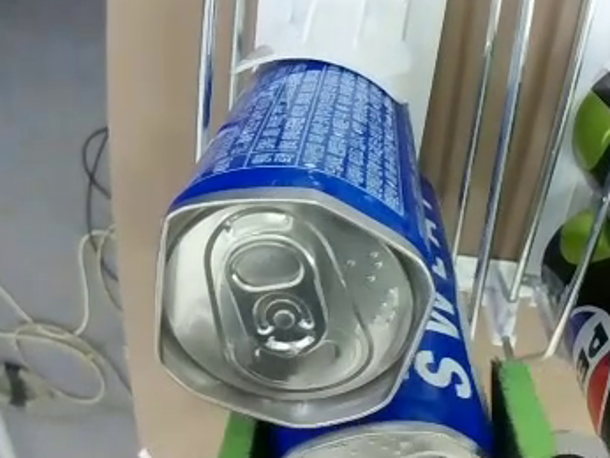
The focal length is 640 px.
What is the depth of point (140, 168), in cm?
25.1
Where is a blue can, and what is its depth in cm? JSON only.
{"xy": [297, 291], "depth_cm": 10.6}
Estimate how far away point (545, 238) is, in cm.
25.6
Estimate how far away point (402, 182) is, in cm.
12.3
